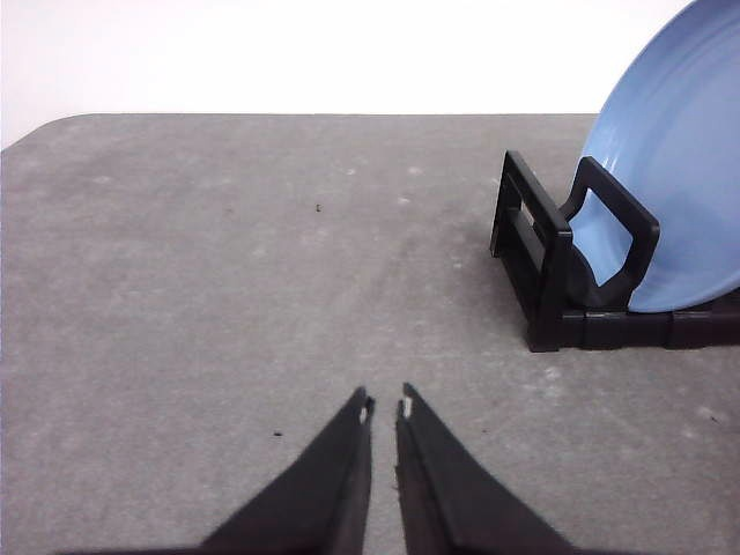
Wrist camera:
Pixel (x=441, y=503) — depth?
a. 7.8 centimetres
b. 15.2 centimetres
a
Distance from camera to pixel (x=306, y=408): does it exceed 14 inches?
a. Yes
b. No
b
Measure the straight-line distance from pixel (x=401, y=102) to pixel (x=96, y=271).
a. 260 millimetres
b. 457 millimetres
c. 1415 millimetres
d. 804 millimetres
b
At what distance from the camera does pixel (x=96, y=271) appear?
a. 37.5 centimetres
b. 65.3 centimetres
a
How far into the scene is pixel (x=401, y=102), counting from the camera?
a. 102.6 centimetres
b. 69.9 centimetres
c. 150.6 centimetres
b
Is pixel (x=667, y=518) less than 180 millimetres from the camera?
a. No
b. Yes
a
